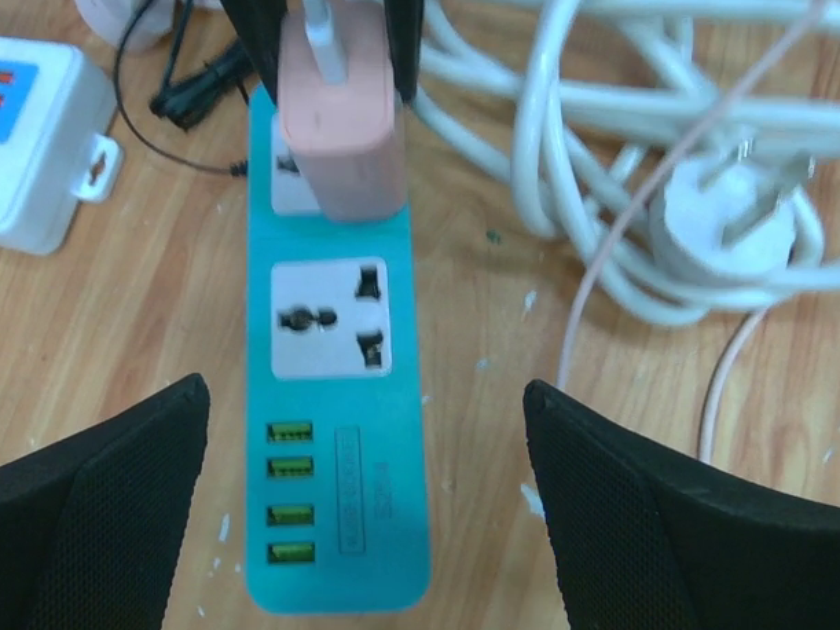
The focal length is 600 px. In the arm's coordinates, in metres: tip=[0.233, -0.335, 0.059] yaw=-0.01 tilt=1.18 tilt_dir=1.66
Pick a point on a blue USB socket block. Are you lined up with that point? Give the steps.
Blue USB socket block: at (337, 501)
Where the gripper would land if lowered straight down: (376, 397)
Gap right in the picture: about -0.011 m
Gap up in the picture: about -0.027 m
Picture right, in the arm's axes = (cos(yaw), sin(yaw)) = (cos(-0.01), sin(-0.01)) = (1.000, -0.010)
Picture up, in the arm's axes = (-sin(yaw), cos(yaw)) = (0.010, 1.000)
Move = gap right * picture right + gap up * picture up = -0.011 * (1.000, -0.010) + (-0.027) * (0.010, 1.000) = (-0.011, -0.027) m
New position = tip + move = (0.233, -0.335) + (-0.011, -0.027) = (0.222, -0.362) m
Length of the move = sqrt((-0.011)^2 + (-0.027)^2) = 0.029 m
Lined up (within 0.02 m)? 0.029 >= 0.02, so no
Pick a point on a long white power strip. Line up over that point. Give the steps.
Long white power strip: at (26, 163)
Where the gripper would land if lowered straight down: (376, 397)
Gap right in the picture: about -0.129 m
Gap up in the picture: about 0.086 m
Picture right, in the arm's axes = (cos(yaw), sin(yaw)) = (cos(-0.01), sin(-0.01)) = (1.000, -0.010)
Picture up, in the arm's axes = (-sin(yaw), cos(yaw)) = (0.010, 1.000)
Move = gap right * picture right + gap up * picture up = -0.129 * (1.000, -0.010) + 0.086 * (0.010, 1.000) = (-0.128, 0.087) m
New position = tip + move = (0.233, -0.335) + (-0.128, 0.087) = (0.105, -0.248) m
Length of the move = sqrt((-0.128)^2 + 0.087^2) = 0.155 m
Lined up to begin with (within 0.02 m)? 0.155 >= 0.02, so no
